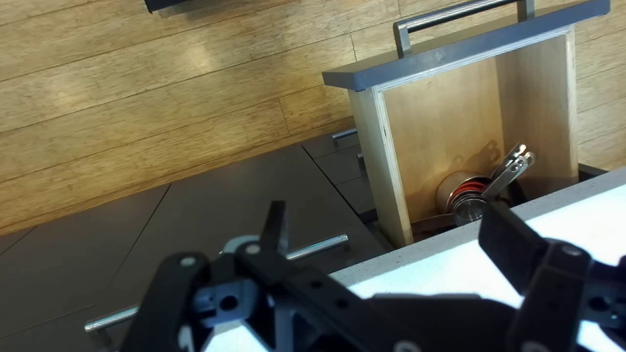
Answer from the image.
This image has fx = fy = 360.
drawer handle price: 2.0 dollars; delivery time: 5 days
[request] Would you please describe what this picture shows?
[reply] A black gripper is seen from above near a white countertop, with dark grey cabinets, a wooden floor and an open drawer holding some metal kitchen items.
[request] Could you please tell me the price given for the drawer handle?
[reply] The drawer handle's price is 2.0 dollars.
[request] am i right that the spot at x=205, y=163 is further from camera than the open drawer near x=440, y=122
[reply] Yes.
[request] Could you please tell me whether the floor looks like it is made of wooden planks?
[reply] Yes, it does.
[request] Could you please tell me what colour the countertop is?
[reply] The countertop is white.
